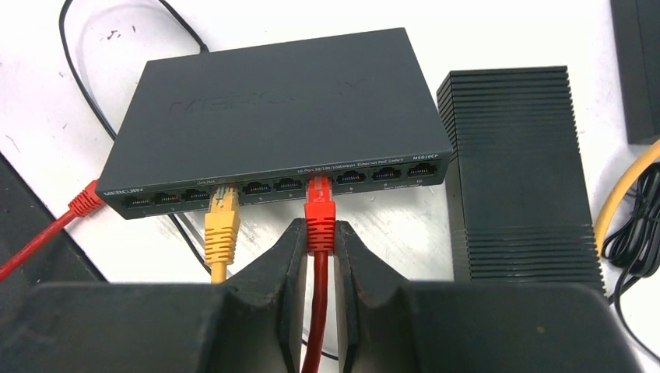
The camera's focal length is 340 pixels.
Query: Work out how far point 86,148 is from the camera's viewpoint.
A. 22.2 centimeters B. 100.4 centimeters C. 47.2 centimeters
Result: A
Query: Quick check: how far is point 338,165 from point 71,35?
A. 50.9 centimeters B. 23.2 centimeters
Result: B
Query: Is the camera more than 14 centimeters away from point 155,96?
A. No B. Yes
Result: B
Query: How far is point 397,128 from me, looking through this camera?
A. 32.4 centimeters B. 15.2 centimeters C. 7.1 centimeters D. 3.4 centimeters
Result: B
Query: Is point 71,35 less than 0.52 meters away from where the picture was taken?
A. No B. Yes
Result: B
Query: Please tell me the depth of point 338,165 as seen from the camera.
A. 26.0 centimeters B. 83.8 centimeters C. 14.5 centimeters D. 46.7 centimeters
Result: C
